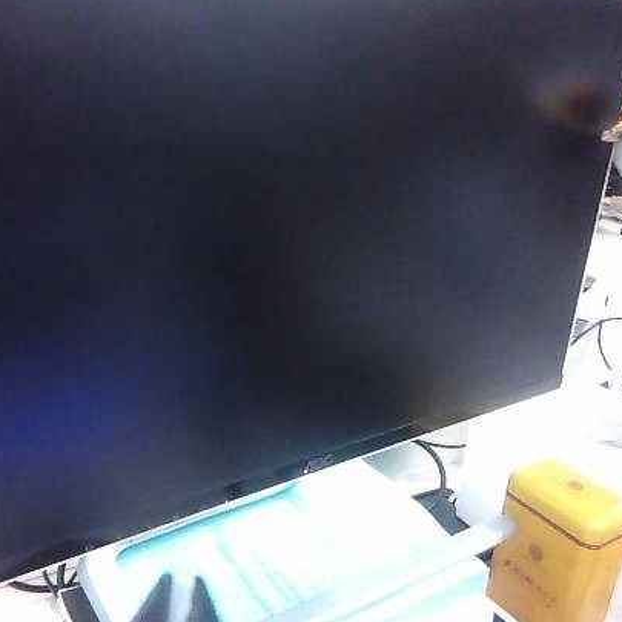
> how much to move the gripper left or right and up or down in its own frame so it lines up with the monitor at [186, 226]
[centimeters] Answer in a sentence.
To line the gripper up with the monitor at [186, 226] in its own frame, it should move 2.6 centimeters left and 6.0 centimeters down.
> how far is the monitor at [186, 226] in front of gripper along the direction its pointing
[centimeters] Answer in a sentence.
For the fingertips to be even with the monitor at [186, 226], the arm must advance 27.3 centimeters.
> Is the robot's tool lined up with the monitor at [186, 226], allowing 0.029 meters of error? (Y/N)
N
